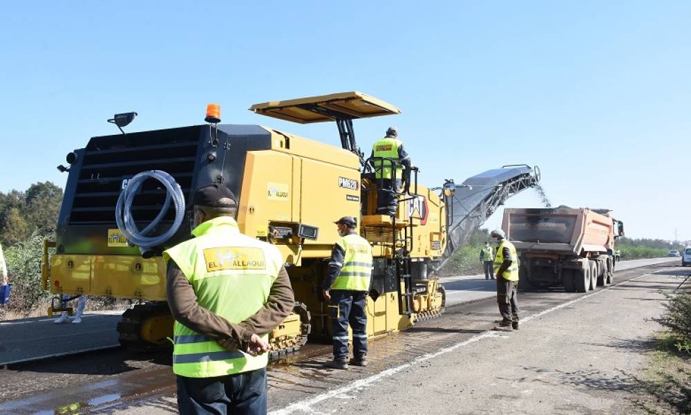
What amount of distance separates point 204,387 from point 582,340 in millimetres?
7813

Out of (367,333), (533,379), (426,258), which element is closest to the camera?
(533,379)

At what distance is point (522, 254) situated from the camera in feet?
61.6

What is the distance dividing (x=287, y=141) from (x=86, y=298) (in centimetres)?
506

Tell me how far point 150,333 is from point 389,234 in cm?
391

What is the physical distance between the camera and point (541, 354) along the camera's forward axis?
802 centimetres

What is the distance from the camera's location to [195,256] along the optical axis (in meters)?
2.83

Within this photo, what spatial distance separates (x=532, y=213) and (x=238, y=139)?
13.9 meters

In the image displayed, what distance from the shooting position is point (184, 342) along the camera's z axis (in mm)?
2836

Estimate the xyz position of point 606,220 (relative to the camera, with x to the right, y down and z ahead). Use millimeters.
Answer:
(9661, 499, 22469)

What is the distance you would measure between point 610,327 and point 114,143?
28.6 ft

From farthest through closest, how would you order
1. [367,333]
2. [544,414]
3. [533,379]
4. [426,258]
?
[426,258] → [367,333] → [533,379] → [544,414]

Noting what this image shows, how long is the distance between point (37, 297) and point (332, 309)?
28.2 feet

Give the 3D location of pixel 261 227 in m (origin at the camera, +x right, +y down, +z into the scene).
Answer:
(-0.92, 0.22, 6.66)

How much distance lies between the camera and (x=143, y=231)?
21.3 ft

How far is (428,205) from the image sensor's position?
1123 centimetres

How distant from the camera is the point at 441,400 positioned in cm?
561

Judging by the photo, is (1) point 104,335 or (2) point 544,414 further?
(1) point 104,335

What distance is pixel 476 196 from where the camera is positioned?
16375mm

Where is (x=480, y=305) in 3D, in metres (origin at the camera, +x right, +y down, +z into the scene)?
(3.24, 2.35, 14.57)

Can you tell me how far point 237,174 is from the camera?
21.6 feet

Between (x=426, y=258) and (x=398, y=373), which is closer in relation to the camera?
(x=398, y=373)

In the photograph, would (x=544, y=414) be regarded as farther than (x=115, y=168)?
No
